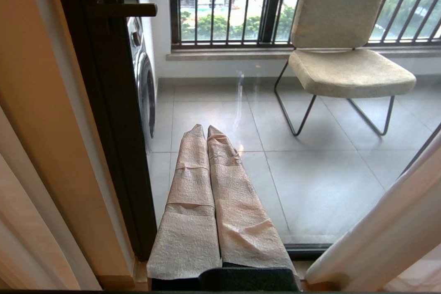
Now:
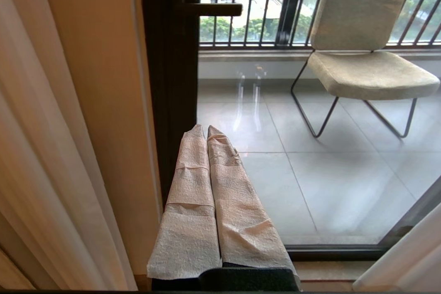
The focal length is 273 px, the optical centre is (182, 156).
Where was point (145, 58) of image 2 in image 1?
[72, 58]
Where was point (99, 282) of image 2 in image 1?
[46, 284]
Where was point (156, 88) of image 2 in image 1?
[91, 88]
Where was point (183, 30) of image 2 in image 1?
[107, 29]
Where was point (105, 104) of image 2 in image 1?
[32, 106]
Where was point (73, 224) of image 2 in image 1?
[10, 226]
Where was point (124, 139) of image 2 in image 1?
[59, 140]
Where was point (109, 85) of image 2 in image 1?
[32, 86]
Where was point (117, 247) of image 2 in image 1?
[69, 248]
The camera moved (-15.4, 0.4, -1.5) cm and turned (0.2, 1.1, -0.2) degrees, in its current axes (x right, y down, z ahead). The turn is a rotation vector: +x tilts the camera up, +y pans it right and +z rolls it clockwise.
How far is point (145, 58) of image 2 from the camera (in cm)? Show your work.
Match in image 1: (72, 58)
Lens distortion: small
With the camera's turn undone = (72, 58) rotated by (-0.2, -1.1, 0.2) degrees = (66, 58)
Shift in x = 66 - 145 = -79 px
Pixels from centre = 66 - 182 = -116 px
Depth = (focal length * move right - pixels from centre * move ahead) / shift = (273 * (-15.4) - (-116) * (-1.5)) / (-79) = (-4204.2 - 174) / (-79) = -4378.2 / (-79) = 55.4 cm
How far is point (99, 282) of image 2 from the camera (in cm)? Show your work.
Match in image 1: (46, 284)
Lens distortion: small
With the camera's turn undone = (46, 284) rotated by (-0.2, -1.1, 0.2) degrees = (39, 286)
Shift in x = 39 - 99 = -60 px
Pixels from centre = 39 - 182 = -143 px
Depth = (focal length * move right - pixels from centre * move ahead) / shift = (273 * (-15.4) - (-143) * (-1.5)) / (-60) = (-4204.2 - 214.5) / (-60) = -4418.7 / (-60) = 73.6 cm
